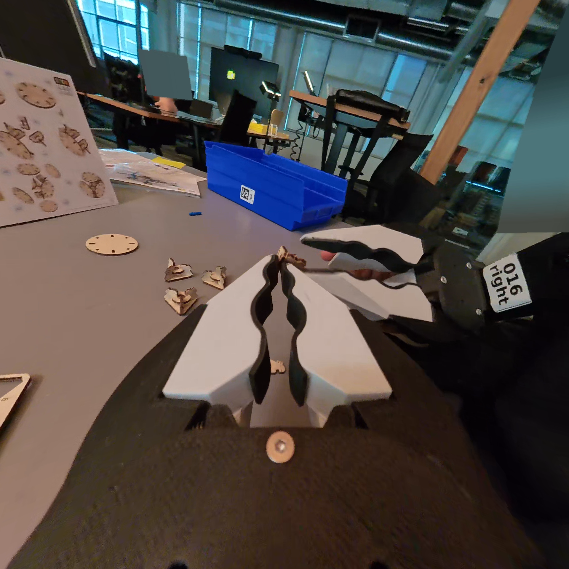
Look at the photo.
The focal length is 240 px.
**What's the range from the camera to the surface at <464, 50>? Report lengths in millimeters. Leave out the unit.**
3572

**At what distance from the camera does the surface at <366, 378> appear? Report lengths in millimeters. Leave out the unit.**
68

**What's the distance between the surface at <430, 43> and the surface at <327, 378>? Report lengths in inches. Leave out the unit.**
270.6

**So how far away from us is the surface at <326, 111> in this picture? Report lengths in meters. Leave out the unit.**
1.445

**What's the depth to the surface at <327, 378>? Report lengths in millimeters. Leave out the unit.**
68

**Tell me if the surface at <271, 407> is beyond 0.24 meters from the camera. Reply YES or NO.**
NO.

